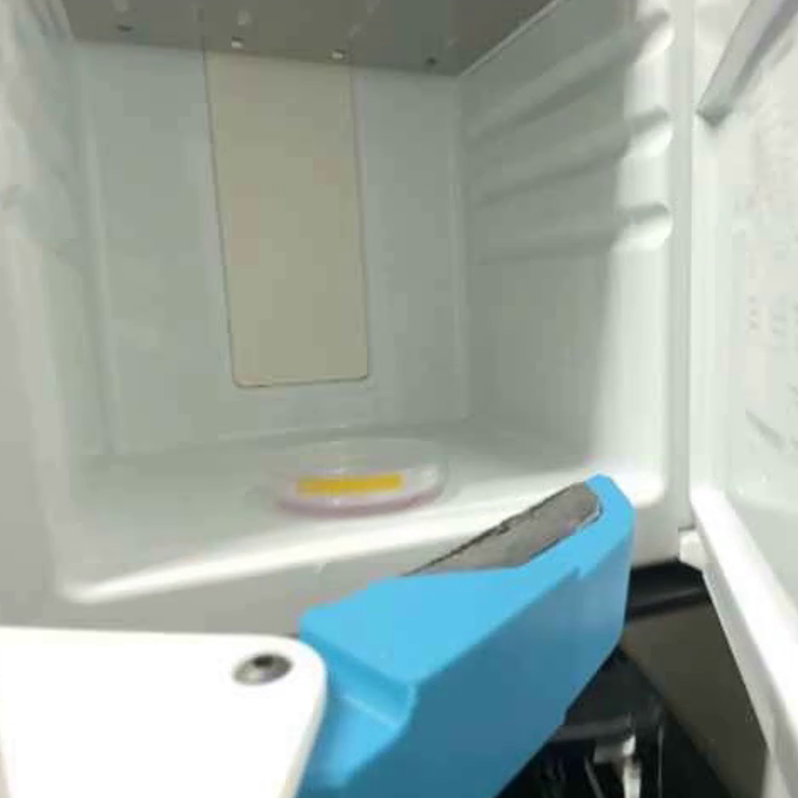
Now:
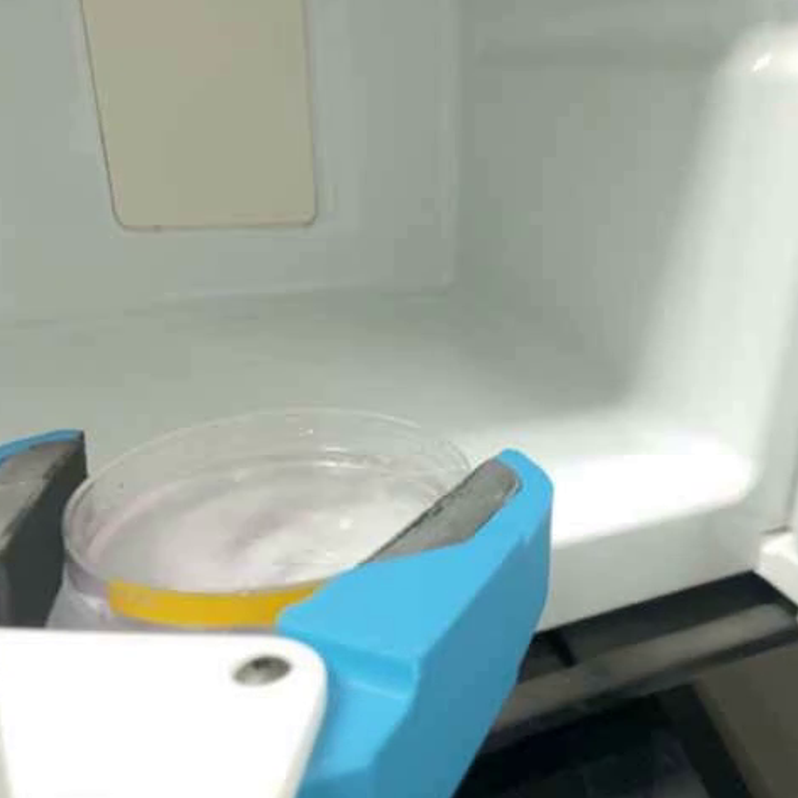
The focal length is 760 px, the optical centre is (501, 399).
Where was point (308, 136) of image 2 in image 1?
[365, 319]
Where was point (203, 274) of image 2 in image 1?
[291, 418]
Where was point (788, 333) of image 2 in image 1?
[665, 392]
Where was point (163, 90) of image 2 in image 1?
[270, 295]
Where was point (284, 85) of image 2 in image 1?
[349, 287]
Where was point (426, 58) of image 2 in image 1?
[444, 264]
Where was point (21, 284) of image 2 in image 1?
[167, 430]
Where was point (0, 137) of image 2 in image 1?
[163, 331]
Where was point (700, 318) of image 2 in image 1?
[622, 396]
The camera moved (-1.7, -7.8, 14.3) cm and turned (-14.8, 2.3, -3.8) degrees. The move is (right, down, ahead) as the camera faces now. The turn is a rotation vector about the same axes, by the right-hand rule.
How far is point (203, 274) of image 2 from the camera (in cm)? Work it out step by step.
In image 1: (291, 418)
Lens distortion: small
Without the rotation = (291, 418) rotated by (14.8, -2.3, 3.8) degrees = (257, 202)
Shift in y = 202 − 274 = -72 px
Pixels from centre = 202 − 399 = -197 px
Depth = (focal length × move down − pixels from centre × move ahead) / shift = (760 × (-7.8) − (-197) × 14.3) / (-72) = (-5928 − (-2817.1)) / (-72) = -3110.9 / (-72) = 43.2 cm
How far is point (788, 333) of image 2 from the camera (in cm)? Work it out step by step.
In image 1: (665, 392)
Lens distortion: small
Without the rotation = (665, 392) rotated by (14.8, -2.3, 3.8) degrees = (645, 202)
Shift in x = 645 − 788 = -143 px
Pixels from centre = 645 − 501 = 144 px
Depth = (focal length × move right − pixels from centre × move ahead) / shift = (760 × (-1.7) − 144 × 14.3) / (-143) = (-1292 − 2059.2) / (-143) = -3351.2 / (-143) = 23.4 cm
